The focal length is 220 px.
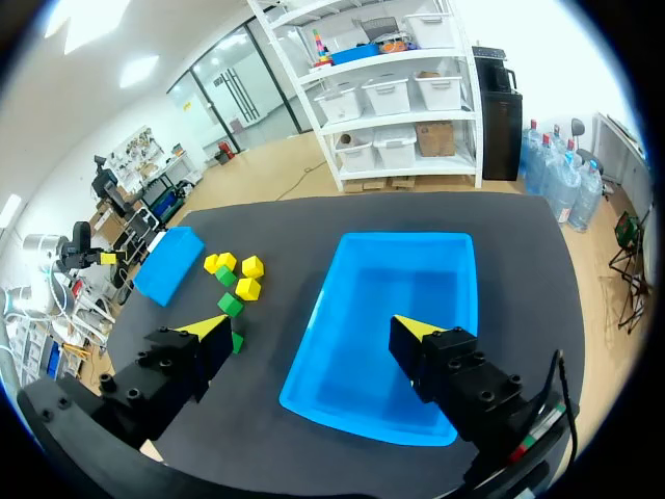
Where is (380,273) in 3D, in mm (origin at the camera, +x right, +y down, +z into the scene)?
(88, 45, 309)

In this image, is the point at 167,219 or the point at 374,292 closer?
the point at 374,292

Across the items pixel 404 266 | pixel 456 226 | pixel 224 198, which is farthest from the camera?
pixel 224 198

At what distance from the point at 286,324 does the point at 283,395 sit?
0.142m

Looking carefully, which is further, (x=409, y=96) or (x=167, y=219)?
(x=167, y=219)

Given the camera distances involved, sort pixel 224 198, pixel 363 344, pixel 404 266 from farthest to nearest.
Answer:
pixel 224 198
pixel 404 266
pixel 363 344

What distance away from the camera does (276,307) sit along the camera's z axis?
34.8 centimetres

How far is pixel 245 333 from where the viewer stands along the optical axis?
1.095 feet

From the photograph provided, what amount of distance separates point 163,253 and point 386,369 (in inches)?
27.25

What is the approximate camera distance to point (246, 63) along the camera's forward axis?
2.464 meters

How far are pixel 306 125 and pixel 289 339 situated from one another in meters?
3.488

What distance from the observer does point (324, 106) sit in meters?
1.286

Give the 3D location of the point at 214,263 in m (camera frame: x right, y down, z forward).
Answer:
(-0.238, 0.046, 0.455)

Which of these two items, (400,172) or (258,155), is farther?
(258,155)

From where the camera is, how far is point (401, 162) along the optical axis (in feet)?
4.544

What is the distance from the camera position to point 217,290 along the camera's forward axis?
432mm

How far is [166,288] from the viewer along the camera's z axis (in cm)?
45.8

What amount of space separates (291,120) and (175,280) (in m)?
3.359

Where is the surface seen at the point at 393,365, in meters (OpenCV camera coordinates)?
(0.086, 0.144, 0.219)

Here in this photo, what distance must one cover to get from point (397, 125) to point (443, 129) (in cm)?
35.7

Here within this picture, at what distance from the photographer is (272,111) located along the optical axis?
3.096 meters

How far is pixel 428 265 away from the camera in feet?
0.886

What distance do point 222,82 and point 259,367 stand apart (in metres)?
4.191
